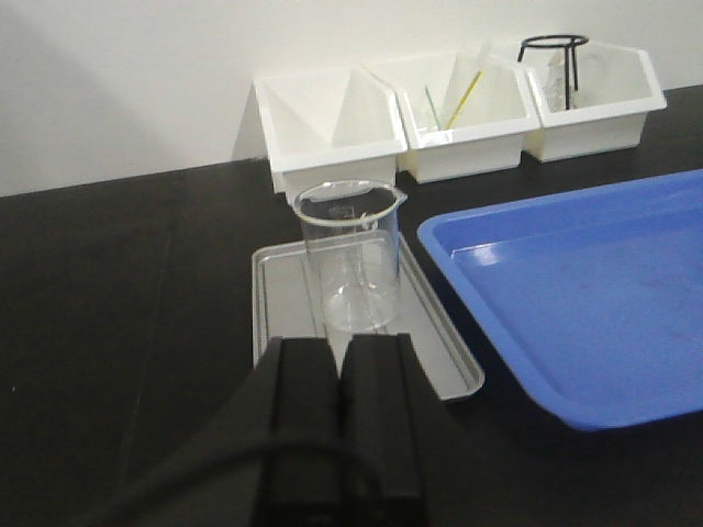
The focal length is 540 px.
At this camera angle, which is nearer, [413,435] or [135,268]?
[413,435]

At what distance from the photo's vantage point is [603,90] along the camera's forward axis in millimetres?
725

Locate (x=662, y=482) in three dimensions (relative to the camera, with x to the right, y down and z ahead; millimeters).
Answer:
(166, 124, 274)

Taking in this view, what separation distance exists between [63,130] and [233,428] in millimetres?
779

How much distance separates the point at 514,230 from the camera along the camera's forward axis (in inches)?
19.64

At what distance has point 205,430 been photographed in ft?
0.28

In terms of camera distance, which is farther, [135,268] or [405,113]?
[405,113]

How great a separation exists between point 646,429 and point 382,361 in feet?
0.88

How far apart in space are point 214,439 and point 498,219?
44.8cm

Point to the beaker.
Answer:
(348,256)

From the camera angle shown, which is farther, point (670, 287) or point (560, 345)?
point (670, 287)

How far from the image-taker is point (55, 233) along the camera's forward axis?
0.64 m

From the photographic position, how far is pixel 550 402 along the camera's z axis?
0.950 feet

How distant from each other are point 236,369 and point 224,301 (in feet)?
0.31

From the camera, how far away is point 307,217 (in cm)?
36.2

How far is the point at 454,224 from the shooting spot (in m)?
0.49

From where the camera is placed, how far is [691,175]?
51.6cm

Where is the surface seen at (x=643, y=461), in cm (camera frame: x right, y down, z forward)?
(16.2, 11.8, 28.6)
